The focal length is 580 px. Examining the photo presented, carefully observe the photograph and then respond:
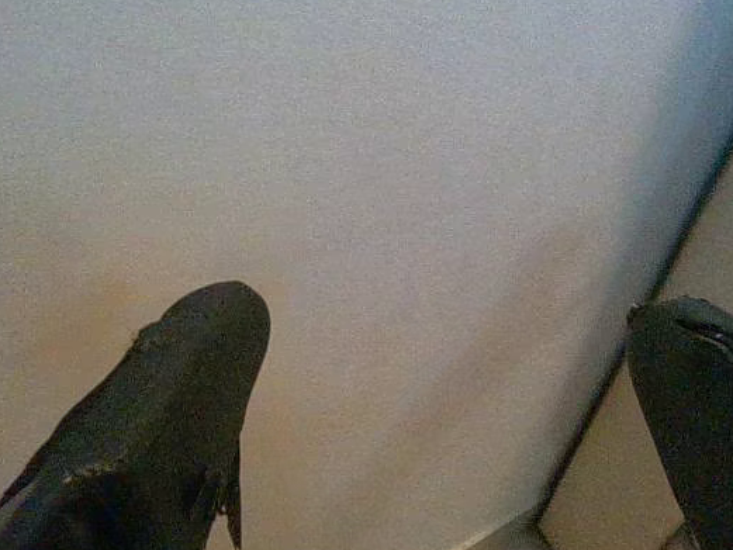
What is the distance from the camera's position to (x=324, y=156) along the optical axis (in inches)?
9.95

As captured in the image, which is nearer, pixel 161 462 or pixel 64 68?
pixel 161 462

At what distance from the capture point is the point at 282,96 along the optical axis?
224mm

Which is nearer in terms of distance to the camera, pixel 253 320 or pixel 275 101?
pixel 253 320

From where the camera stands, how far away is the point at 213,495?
3.07 inches

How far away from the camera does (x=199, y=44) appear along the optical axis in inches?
7.65

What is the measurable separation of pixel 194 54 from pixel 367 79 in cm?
7.5

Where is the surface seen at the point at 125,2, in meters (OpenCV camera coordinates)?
(-0.071, -0.081, 0.175)

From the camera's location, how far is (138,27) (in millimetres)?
181

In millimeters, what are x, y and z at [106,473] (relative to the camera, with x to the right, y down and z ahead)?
(-26, 20, 60)

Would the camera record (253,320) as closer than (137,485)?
No

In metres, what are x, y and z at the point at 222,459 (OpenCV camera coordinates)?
(-0.020, 0.026, 0.082)

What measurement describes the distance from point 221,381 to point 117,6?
14.3cm

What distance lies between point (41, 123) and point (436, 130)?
0.170 m

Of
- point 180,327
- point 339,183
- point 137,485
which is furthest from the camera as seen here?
point 339,183

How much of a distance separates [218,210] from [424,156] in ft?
0.355

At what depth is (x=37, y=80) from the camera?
175mm

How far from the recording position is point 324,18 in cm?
21.5

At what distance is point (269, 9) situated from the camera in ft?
0.660

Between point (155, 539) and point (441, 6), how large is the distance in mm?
233

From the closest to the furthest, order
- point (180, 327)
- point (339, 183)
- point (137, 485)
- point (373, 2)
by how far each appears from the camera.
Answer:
point (137, 485)
point (180, 327)
point (373, 2)
point (339, 183)

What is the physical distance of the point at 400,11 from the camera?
23.2cm

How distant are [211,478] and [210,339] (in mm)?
18
